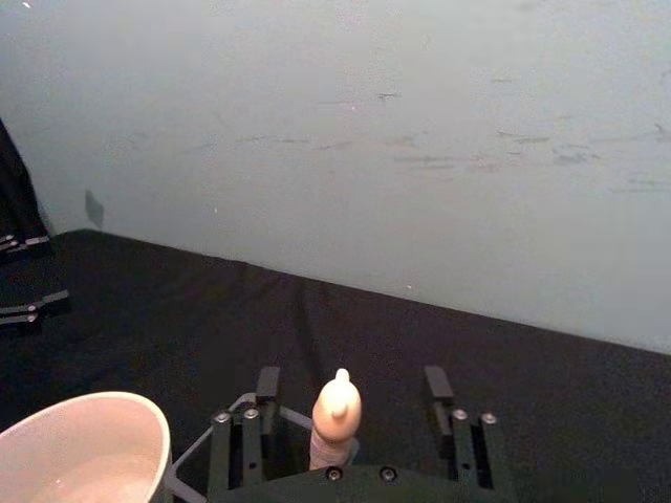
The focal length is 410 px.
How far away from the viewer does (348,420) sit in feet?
0.467

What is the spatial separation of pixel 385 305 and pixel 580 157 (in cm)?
23.1

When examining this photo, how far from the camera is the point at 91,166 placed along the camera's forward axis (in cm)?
70.2

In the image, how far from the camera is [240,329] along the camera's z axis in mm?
447

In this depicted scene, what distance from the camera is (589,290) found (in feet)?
1.207

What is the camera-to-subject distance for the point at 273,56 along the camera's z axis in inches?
16.71

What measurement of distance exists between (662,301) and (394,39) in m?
0.317

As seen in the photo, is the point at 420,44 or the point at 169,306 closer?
the point at 420,44

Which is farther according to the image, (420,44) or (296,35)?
(296,35)

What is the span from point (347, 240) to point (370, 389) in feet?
0.612

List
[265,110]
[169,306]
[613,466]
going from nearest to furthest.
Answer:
[613,466] < [265,110] < [169,306]

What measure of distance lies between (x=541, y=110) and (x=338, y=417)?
0.976 ft

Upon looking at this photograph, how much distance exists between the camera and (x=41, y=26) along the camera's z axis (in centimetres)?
60.1

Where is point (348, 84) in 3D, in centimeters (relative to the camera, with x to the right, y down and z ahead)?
(1.5, -16.2, 39.7)

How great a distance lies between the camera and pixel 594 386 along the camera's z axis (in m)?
0.324

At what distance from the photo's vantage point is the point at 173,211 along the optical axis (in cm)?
63.8

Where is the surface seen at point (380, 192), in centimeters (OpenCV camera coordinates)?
(4.9, -6.3, 43.4)

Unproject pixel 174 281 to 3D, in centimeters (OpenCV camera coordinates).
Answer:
(-21.8, 4.1, 56.6)

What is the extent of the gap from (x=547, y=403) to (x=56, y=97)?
797 mm

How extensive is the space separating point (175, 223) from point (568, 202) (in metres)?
0.540

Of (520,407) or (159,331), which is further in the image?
(159,331)

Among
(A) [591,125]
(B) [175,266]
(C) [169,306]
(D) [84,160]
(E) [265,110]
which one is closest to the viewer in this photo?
(A) [591,125]

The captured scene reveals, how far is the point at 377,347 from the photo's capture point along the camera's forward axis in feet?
1.300
